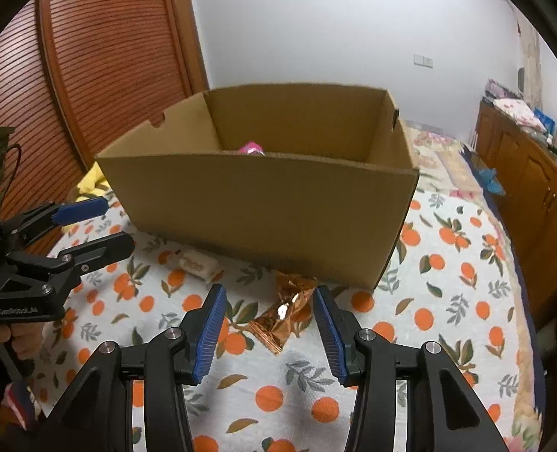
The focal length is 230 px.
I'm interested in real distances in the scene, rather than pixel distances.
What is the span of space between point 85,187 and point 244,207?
634 mm

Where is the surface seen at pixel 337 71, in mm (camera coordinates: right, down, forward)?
(491, -1259, 1538)

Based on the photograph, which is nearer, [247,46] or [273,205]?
[273,205]

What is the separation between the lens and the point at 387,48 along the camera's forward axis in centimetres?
124.7

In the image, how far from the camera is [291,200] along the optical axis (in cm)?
14.3

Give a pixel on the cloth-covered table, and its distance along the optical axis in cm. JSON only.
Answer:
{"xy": [443, 282], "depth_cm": 18.1}

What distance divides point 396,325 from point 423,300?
39 millimetres

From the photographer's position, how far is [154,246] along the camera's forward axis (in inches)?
9.99

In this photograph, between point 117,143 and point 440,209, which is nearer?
point 117,143

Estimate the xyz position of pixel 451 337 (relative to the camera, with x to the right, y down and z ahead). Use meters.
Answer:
(0.152, 0.095, 0.141)

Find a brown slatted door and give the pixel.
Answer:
[99,57]

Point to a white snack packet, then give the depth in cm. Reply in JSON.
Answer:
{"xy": [196, 264], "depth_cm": 21.1}

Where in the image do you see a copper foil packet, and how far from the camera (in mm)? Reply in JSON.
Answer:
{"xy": [285, 314], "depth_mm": 169}

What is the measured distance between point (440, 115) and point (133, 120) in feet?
7.179

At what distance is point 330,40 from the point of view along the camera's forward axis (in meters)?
1.352

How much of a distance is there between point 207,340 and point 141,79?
1114 mm

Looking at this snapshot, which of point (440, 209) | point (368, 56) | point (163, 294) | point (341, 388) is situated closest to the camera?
point (341, 388)

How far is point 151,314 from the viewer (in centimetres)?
18.8

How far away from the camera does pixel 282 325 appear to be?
16.9 cm

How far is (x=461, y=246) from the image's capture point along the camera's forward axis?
20.5 cm

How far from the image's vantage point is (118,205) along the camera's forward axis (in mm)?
333
